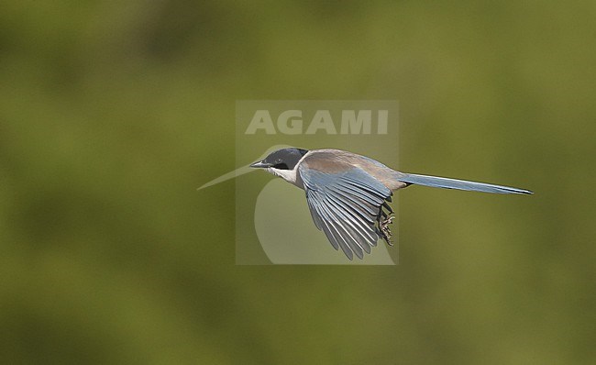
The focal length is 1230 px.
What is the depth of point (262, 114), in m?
2.131
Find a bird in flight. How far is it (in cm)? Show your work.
Pixel: (355, 192)
Opposite edges: (253, 167), (531, 192)
Apparent span = √((531 − 253)² + (192 − 167)²) = 279 px
True span ≈ 33.0 cm
Distance = focal length × true span / apparent span = 1230 × 33.0 / 279 = 145.5 cm
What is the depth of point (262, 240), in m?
2.144
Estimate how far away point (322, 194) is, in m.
1.438
